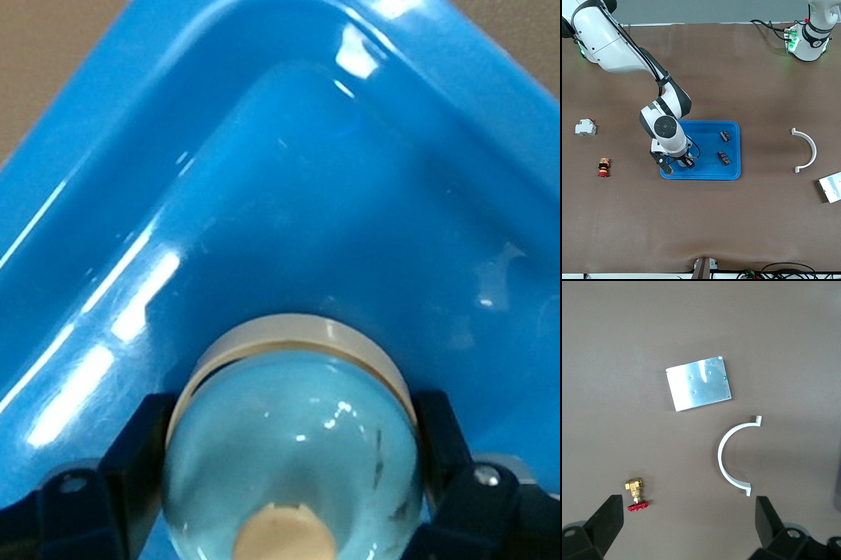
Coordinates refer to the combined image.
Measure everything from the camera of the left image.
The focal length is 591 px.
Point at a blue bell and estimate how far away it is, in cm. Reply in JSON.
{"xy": [296, 437], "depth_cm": 11.3}
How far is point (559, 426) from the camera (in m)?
0.152
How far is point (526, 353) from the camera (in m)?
0.149
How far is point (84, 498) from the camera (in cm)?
10.7
